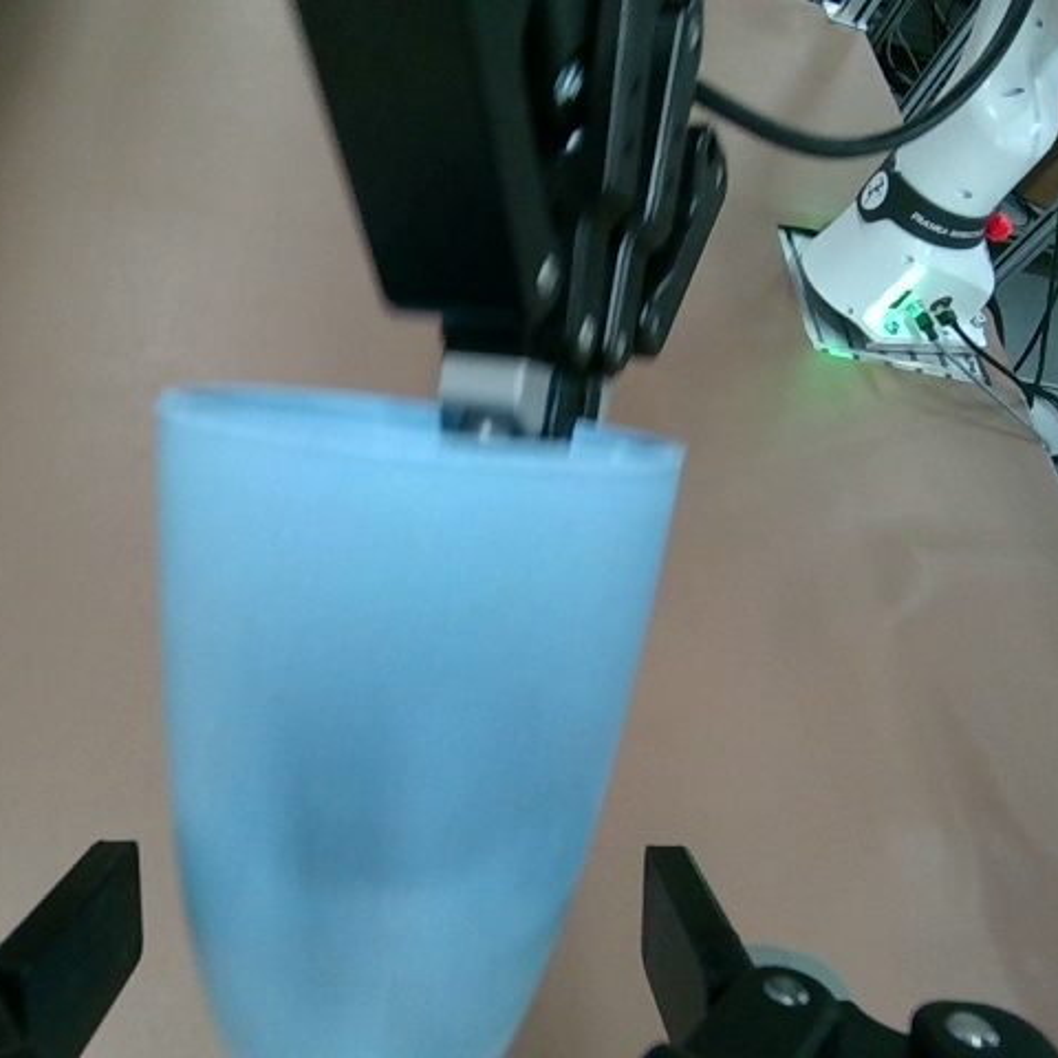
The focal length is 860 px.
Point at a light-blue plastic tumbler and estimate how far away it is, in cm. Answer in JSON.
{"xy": [406, 605], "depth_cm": 17.6}
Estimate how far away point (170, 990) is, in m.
0.471
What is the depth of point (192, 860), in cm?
21.3
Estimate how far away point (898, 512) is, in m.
0.808
